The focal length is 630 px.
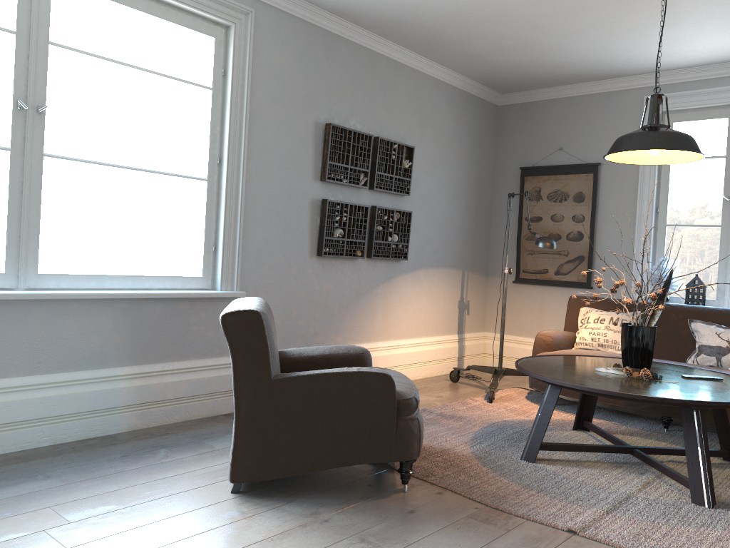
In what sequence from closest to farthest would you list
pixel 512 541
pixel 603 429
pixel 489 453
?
1. pixel 512 541
2. pixel 489 453
3. pixel 603 429

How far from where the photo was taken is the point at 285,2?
419 cm

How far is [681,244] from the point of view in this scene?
529 centimetres

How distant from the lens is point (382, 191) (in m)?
5.05

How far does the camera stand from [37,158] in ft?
10.3

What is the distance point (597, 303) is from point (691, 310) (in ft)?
2.26

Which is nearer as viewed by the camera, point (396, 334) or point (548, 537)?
point (548, 537)

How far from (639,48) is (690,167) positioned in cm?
113

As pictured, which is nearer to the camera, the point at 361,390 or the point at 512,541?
the point at 512,541

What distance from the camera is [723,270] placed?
5.07 m

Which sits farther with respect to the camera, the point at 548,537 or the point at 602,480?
the point at 602,480

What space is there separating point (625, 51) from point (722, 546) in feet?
12.3

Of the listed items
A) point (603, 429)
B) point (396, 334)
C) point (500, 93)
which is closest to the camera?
point (603, 429)

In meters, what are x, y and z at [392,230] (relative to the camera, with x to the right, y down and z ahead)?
(0.22, -0.32, 5.12)

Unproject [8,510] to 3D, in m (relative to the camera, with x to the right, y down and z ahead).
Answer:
(-1.35, 0.91, 2.40)

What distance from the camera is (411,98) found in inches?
210

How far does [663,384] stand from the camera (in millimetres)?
3181

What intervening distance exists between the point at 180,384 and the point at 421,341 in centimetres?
245

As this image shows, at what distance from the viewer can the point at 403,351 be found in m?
5.38

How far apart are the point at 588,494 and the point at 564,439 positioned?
92cm

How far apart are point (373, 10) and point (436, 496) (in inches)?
126

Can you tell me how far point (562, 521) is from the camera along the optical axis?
258 centimetres

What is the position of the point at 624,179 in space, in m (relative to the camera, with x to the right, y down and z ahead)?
(2.28, -0.80, 5.56)
